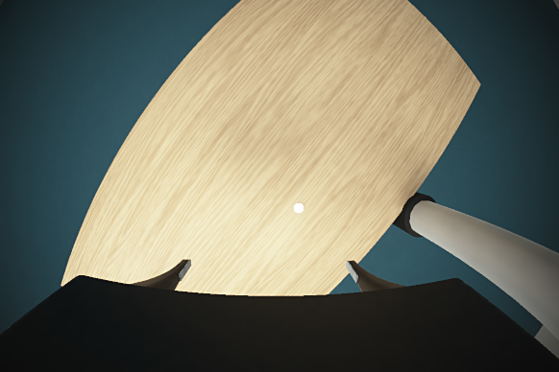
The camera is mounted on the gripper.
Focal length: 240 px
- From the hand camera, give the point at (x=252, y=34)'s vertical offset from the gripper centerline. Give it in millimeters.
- 290 mm up
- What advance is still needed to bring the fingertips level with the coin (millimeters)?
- ~298 mm
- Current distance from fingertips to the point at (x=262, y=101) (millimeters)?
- ~337 mm
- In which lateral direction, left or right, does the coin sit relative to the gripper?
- right
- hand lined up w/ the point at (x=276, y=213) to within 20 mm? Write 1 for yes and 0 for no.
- 0
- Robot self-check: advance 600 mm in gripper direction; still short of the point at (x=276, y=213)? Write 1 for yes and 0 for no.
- 0
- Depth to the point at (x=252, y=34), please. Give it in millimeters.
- ~379 mm
